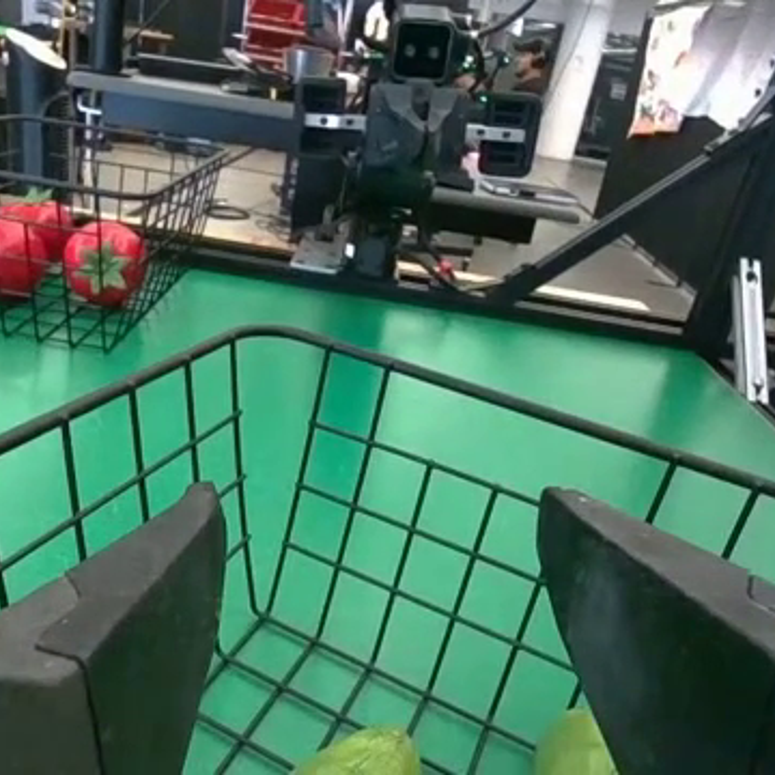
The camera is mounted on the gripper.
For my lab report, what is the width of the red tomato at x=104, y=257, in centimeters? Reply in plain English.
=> The red tomato at x=104, y=257 is approximately 6.4 cm in width.
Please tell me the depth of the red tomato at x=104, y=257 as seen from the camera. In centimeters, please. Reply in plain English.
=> The estimated depth of the red tomato at x=104, y=257 from the camera is 57.4 cm.
